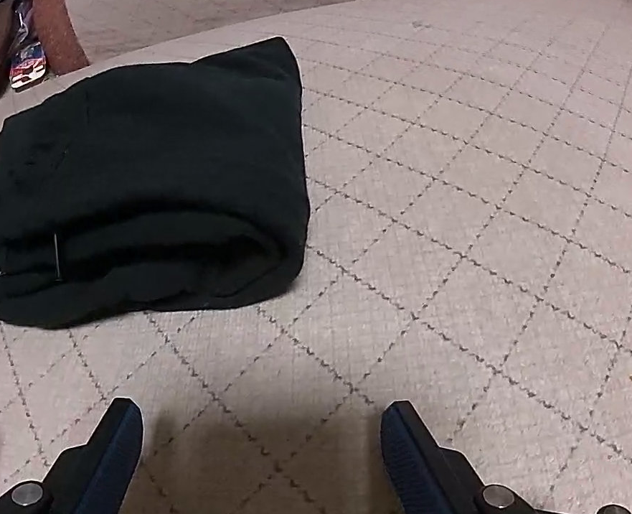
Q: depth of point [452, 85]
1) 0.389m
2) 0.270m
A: 2
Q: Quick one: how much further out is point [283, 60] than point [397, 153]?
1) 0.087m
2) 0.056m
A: 2
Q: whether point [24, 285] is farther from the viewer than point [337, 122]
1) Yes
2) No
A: 2
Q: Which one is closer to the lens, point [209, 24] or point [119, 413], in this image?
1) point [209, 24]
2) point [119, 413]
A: 2
